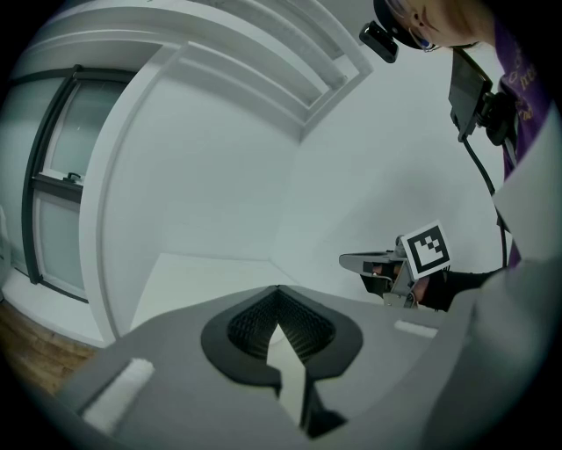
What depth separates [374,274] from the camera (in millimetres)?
186

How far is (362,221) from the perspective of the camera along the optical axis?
1.462 ft

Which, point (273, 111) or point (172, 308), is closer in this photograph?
point (172, 308)

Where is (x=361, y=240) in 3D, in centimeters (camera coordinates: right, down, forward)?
(29.3, 6.1, 43.4)

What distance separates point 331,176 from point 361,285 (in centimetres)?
48.7

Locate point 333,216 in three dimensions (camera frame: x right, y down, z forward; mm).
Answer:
(228, -30, 549)

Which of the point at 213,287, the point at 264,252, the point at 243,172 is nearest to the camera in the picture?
the point at 213,287

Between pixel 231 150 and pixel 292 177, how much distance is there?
1.346ft

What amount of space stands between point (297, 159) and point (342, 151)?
0.35 m

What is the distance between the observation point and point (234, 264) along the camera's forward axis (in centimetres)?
63.5

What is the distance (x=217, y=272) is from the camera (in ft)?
1.65

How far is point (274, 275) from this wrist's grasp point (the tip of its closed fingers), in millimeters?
572

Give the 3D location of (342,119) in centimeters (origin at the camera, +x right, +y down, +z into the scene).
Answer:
(34.8, -58.4, 58.5)

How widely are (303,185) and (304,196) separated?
0.230 ft

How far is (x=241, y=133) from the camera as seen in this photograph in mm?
613

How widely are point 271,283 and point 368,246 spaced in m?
0.41

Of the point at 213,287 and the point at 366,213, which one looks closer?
the point at 213,287

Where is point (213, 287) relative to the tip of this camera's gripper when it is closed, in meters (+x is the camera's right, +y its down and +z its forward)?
(-0.233, 0.164, 0.286)

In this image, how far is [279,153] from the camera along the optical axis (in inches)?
30.15

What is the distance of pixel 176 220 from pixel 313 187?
69.0 centimetres

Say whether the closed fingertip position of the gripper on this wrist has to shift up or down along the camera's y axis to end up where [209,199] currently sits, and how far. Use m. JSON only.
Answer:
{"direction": "up", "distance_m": 0.172}

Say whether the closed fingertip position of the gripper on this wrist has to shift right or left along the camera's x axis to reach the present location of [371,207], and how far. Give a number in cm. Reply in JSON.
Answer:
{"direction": "right", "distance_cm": 32.2}

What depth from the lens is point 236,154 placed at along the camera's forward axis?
622 mm

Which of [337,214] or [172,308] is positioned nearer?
[172,308]

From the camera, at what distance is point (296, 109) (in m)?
0.78

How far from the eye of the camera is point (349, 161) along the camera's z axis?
528mm

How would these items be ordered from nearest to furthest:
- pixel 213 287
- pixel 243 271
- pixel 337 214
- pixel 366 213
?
pixel 213 287 → pixel 366 213 → pixel 337 214 → pixel 243 271
